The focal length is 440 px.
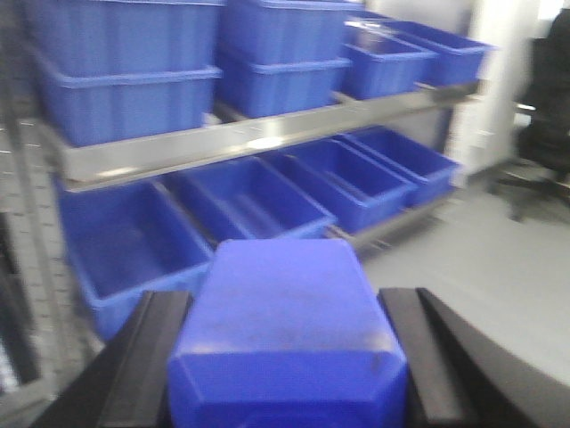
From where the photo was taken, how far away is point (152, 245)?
60.63 inches

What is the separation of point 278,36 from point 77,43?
0.477 metres

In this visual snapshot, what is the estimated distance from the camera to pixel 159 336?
91mm

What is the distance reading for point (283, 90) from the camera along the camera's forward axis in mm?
1173

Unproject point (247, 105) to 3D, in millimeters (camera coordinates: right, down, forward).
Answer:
(-97, -245, 1151)

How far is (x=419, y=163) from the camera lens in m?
2.372

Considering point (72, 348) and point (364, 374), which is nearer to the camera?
point (364, 374)

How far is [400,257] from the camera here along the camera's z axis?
94.01 inches

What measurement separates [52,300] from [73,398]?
119.6 centimetres

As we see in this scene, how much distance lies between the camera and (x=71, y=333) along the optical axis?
1.189 metres

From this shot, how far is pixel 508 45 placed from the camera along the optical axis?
9.526ft

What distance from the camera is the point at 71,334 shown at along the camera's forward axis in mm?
1189

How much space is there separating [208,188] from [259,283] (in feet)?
5.652

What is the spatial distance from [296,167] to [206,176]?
1.414ft

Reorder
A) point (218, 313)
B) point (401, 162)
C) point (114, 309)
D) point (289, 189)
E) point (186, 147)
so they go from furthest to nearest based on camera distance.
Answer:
point (401, 162), point (289, 189), point (114, 309), point (186, 147), point (218, 313)

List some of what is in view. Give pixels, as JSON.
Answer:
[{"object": "chair", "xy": [543, 116]}]

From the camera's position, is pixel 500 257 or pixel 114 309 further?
pixel 500 257

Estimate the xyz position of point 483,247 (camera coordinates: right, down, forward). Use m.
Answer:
(1.144, 0.274, 2.567)
